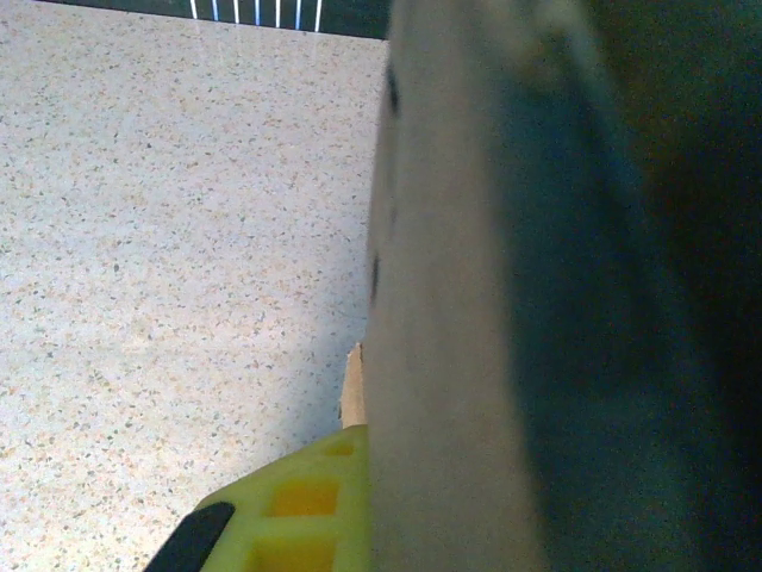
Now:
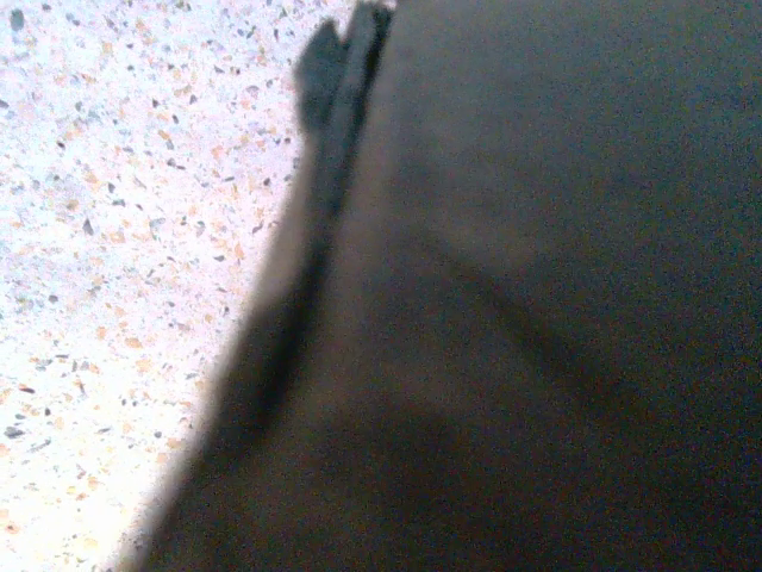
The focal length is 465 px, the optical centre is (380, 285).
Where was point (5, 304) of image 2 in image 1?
[120, 373]
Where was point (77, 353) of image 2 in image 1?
[150, 388]
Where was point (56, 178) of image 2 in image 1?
[135, 321]
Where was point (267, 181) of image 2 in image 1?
[219, 305]
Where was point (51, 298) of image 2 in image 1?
[138, 367]
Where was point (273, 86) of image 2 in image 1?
[215, 268]
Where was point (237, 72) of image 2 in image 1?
[200, 266]
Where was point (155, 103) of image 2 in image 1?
[170, 285]
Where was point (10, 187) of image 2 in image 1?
[118, 328]
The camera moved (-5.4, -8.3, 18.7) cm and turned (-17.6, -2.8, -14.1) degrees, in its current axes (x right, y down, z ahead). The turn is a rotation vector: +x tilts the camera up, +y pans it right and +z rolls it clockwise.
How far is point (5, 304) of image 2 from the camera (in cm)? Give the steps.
In image 1: (120, 373)
Lens distortion: small
Without the rotation = (120, 373) rotated by (17.6, 2.8, 14.1) degrees = (151, 168)
Shift in x = 151 − 5 = 146 px
Pixels from centre = 151 − 380 = -229 px
Depth = (focal length × move right − pixels from centre × move ahead) / shift = (465 × (-5.4) − (-229) × 18.7) / 146 = (-2511 − (-4282.3)) / 146 = 1771.3 / 146 = 12.1 cm
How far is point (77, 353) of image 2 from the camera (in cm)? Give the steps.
In image 1: (150, 388)
Lens distortion: small
Without the rotation = (150, 388) rotated by (17.6, 2.8, 14.1) degrees = (178, 189)
Shift in y = 189 − 353 = -164 px
Pixels from centre = 189 − 285 = -96 px
Depth = (focal length × move down − pixels from centre × move ahead) / shift = (465 × (-8.3) − (-96) × 18.7) / (-164) = (-3859.5 − (-1795.2)) / (-164) = -2064.3 / (-164) = 12.6 cm
